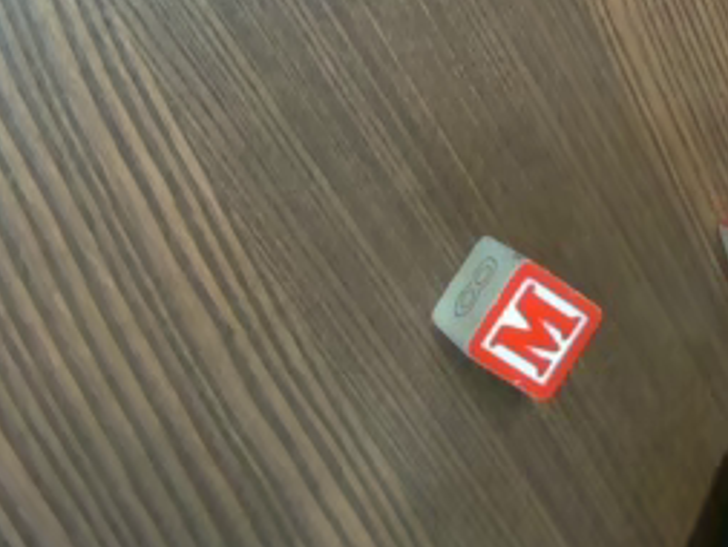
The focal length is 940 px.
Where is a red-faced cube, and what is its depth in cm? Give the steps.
Pixel: (510, 312)
Edge pixels: (456, 279), (575, 359)
Size in the image = √((575 - 456)² + (359 - 279)²) = 143 px
True size ≈ 4.0 cm
Distance = focal length · true size / size in the image = 940 · 4.0 / 143 = 26.3 cm
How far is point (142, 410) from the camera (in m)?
0.263
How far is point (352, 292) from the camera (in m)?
0.272
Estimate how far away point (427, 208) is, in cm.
27.3
